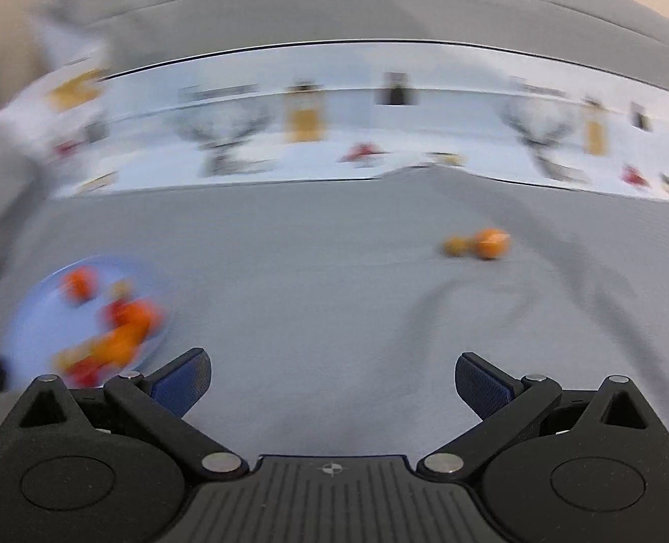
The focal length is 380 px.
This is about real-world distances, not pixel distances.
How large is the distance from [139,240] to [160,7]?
437mm

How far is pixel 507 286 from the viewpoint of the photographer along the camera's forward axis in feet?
1.276

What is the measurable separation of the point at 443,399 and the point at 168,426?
0.258 metres

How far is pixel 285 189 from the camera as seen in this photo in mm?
541

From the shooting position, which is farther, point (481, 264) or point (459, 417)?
point (481, 264)

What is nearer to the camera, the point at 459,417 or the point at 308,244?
the point at 459,417

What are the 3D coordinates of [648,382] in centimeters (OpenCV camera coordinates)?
(31.6, 11.4, 27.0)

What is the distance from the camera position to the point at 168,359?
12.34 inches

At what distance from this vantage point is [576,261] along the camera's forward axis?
1.326ft

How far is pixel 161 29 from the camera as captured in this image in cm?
52.1

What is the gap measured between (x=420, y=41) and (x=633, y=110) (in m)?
0.536

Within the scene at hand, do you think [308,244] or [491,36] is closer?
[308,244]

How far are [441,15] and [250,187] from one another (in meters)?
0.451

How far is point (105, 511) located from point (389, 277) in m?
0.378

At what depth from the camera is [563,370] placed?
30.1 centimetres

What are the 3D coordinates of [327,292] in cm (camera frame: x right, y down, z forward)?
(-0.7, 2.2, 38.6)

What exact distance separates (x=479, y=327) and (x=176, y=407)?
1.010ft

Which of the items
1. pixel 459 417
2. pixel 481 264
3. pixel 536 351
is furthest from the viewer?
pixel 481 264

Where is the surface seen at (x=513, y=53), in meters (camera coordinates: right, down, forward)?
(0.335, -0.405, 0.560)

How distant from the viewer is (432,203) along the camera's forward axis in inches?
19.78

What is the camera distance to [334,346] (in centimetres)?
33.3

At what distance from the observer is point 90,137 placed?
0.582m

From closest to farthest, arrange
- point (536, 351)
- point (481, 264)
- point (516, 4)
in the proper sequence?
point (536, 351) < point (481, 264) < point (516, 4)
